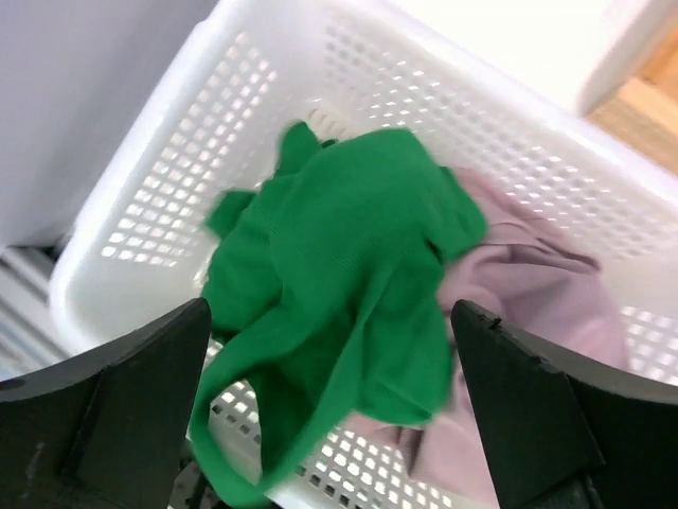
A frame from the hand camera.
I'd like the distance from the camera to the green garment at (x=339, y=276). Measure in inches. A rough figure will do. 8
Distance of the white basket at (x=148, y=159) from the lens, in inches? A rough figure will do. 10
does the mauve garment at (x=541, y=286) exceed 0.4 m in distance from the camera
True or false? false
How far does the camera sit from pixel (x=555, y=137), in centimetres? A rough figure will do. 22
